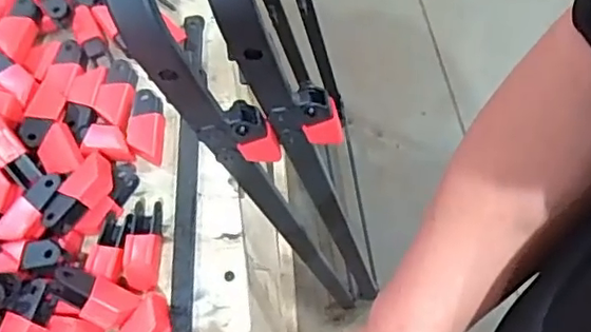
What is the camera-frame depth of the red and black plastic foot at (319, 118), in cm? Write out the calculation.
Edge pixels: (310, 84), (326, 145)
True size across the view: about 6.0 cm
Size in pixels = sqrt((326 - 310)^2 + (145 - 84)^2) = 63 px
Focal length: about 620 px
Depth = focal length * true size / size in pixels = 620 * 6.0 / 63 = 59.0 cm
